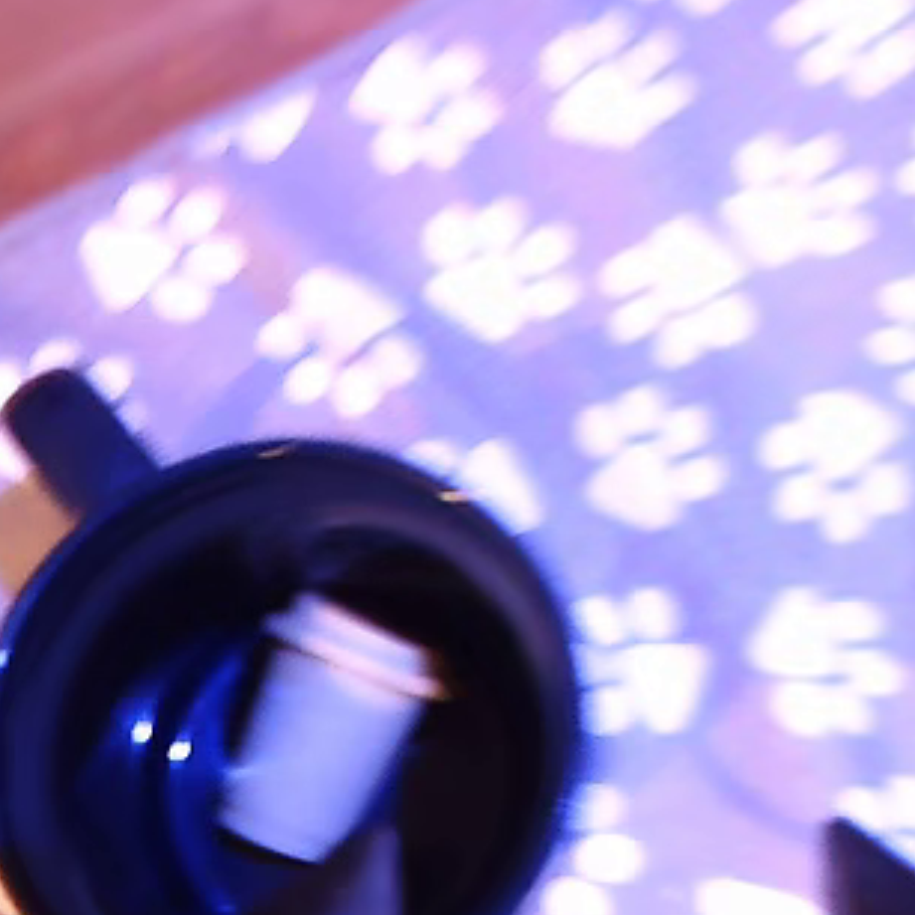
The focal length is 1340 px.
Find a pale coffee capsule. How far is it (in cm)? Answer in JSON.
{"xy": [314, 719], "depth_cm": 21.3}
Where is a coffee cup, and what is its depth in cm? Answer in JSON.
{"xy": [534, 686], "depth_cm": 18.7}
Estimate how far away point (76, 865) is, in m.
0.18
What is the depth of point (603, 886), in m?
0.27
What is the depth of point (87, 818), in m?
0.19
